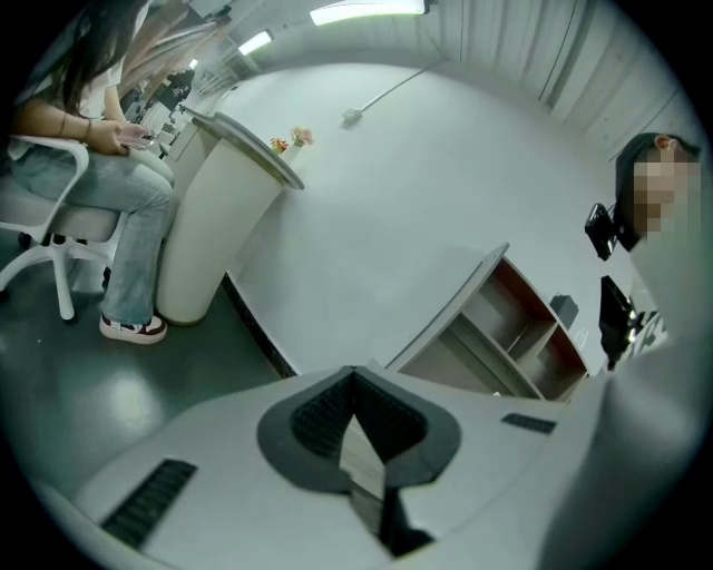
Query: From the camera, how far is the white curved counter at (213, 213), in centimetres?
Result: 39.1 centimetres.
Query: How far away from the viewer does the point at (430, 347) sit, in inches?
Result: 22.4 inches.
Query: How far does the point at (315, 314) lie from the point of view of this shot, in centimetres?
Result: 71.2 centimetres.
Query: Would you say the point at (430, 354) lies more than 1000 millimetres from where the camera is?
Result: No.
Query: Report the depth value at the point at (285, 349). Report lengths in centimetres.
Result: 74.1 centimetres.
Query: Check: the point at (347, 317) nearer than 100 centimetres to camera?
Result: Yes.
